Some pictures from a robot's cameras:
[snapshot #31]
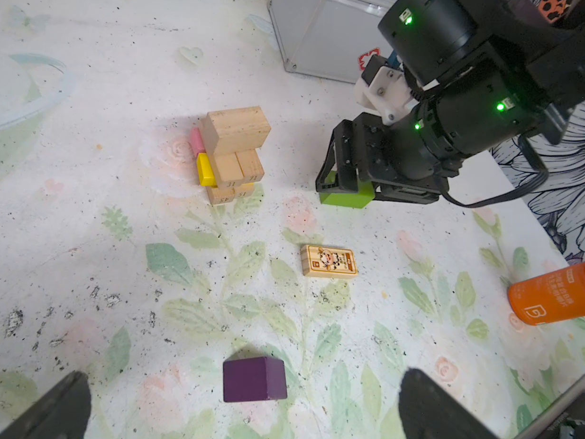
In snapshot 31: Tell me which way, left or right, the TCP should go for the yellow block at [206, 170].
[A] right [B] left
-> [B] left
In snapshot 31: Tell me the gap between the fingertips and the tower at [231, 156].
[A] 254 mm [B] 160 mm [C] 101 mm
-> [A] 254 mm
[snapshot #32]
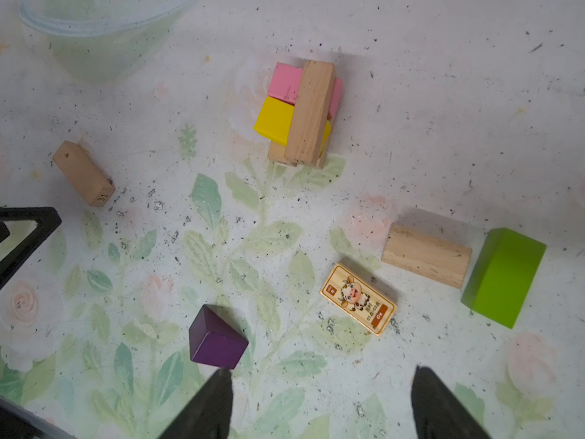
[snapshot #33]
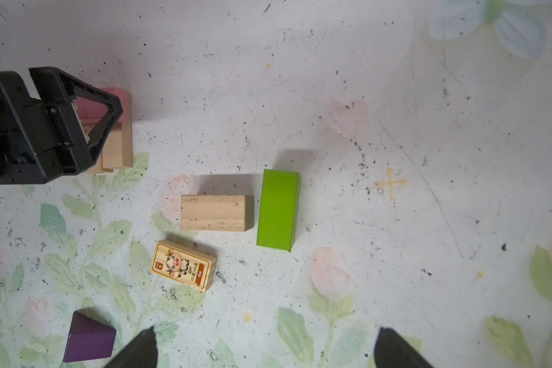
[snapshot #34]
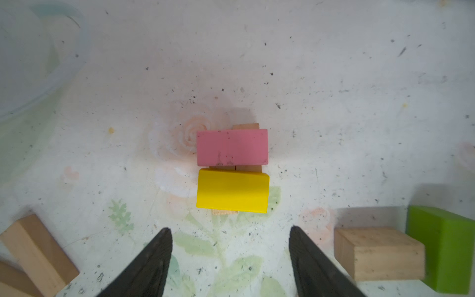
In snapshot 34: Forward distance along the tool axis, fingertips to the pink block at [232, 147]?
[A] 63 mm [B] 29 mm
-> [A] 63 mm
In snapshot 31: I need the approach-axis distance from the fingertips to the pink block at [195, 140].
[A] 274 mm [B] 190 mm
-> [A] 274 mm
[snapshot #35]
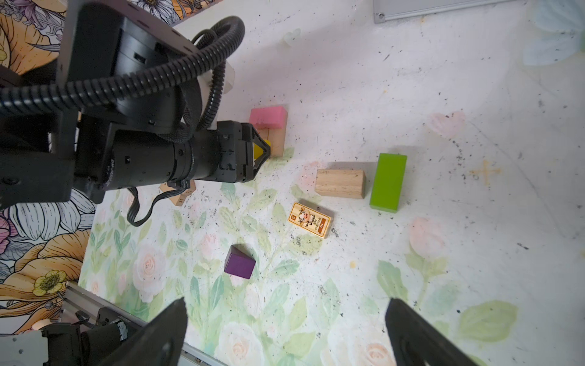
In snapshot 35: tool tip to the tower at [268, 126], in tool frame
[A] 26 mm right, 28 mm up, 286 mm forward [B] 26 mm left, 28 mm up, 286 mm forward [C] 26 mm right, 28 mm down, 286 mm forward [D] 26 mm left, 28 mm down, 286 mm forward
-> [B] 26 mm left, 28 mm up, 286 mm forward
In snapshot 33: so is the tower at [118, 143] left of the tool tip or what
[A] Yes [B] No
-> [A] Yes
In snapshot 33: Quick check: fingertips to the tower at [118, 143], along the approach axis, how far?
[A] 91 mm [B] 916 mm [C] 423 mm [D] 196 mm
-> [D] 196 mm
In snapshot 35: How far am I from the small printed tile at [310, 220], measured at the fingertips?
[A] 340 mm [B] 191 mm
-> [B] 191 mm
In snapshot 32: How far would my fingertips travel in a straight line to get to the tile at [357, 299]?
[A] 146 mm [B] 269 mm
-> [A] 146 mm
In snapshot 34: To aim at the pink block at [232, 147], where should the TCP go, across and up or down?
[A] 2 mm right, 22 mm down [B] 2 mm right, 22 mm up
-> [B] 2 mm right, 22 mm up
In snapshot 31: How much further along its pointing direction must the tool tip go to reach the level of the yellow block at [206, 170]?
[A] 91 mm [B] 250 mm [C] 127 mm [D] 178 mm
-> [B] 250 mm
